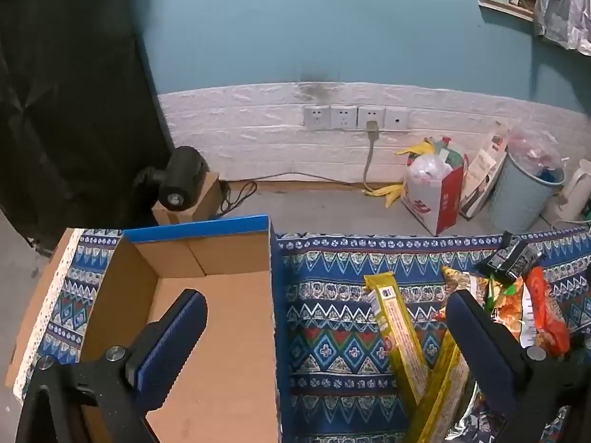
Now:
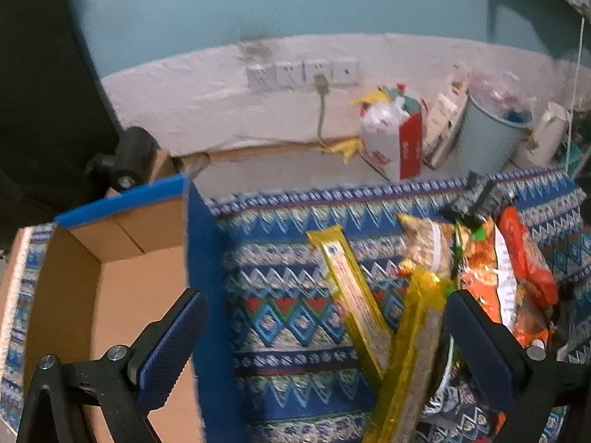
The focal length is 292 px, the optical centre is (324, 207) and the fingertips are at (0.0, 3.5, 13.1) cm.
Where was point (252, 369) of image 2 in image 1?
[307, 388]
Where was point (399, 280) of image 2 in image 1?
[437, 323]
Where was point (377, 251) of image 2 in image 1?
[421, 296]
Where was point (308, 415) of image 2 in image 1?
[350, 431]
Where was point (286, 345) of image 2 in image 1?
[339, 370]
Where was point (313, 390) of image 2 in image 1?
[357, 410]
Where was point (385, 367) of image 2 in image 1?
[422, 394]
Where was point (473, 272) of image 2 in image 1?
[502, 321]
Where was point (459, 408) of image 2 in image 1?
[477, 435]
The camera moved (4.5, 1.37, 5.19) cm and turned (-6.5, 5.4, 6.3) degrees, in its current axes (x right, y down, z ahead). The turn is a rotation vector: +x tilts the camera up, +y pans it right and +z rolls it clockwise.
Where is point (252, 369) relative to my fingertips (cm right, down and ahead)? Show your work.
Match in image 1: (307, 388)
Lens distortion: too large to triangulate
Estimated depth ≈ 25.2 cm
Right of the camera ≈ -7.2 cm
Down from the camera ≈ 16.1 cm
Offset = (right, down, depth) - fingertips = (-7.2, 16.1, 25.2) - (0.0, 3.5, 13.1) = (-7.2, 12.6, 12.1) cm
Is that point where the fingertips would close? no
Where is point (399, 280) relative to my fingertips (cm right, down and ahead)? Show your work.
Match in image 1: (437, 323)
Lens distortion: too large to triangulate
Estimated depth ≈ 34.1 cm
Right of the camera ≈ 9.1 cm
Down from the camera ≈ 8.9 cm
Offset = (right, down, depth) - fingertips = (9.1, 8.9, 34.1) - (0.0, 3.5, 13.1) = (9.1, 5.4, 21.0) cm
Is that point where the fingertips would close? no
